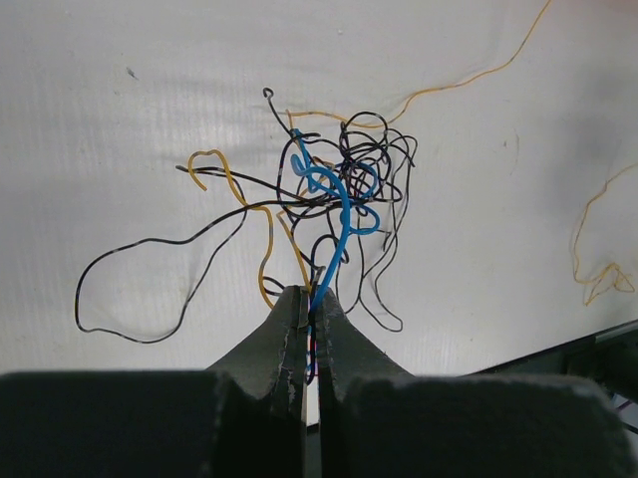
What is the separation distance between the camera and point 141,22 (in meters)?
0.237

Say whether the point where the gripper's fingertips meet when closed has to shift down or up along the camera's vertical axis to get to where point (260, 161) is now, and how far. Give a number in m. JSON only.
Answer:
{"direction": "up", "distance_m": 0.070}

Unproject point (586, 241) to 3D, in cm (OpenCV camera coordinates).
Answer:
(29.7, 0.3, 48.3)

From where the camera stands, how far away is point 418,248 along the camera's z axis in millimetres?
371

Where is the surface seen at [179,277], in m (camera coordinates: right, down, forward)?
(-0.092, 0.025, 0.284)

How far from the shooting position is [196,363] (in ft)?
1.007

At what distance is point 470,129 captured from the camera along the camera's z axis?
365 mm

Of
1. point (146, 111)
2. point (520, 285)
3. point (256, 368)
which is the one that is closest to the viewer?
point (256, 368)

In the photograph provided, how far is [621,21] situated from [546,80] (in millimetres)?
110

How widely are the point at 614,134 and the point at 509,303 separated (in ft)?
0.686

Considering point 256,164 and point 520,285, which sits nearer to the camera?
point 256,164

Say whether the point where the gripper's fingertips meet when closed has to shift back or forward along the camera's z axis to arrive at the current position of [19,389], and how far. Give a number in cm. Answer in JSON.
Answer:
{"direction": "back", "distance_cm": 11.6}

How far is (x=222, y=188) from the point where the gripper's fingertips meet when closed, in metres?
0.155

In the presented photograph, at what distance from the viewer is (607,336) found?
562 millimetres

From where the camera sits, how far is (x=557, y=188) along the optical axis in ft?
1.427

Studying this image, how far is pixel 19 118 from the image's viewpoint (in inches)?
8.80

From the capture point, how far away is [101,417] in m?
0.032

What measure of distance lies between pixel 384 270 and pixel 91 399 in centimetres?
33.6

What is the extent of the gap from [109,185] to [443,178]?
0.253 meters

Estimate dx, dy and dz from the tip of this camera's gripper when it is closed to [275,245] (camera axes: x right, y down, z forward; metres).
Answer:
(-0.028, -0.015, 0.161)

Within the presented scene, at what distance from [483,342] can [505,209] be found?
0.138 m

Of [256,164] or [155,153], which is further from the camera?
[256,164]

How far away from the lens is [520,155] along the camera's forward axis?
399mm

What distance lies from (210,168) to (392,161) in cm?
14.0

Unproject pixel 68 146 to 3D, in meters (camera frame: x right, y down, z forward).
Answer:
(-0.138, -0.051, 0.237)

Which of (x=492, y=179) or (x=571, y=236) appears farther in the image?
(x=571, y=236)

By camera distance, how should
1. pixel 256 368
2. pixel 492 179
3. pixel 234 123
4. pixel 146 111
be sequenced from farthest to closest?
pixel 492 179
pixel 234 123
pixel 146 111
pixel 256 368
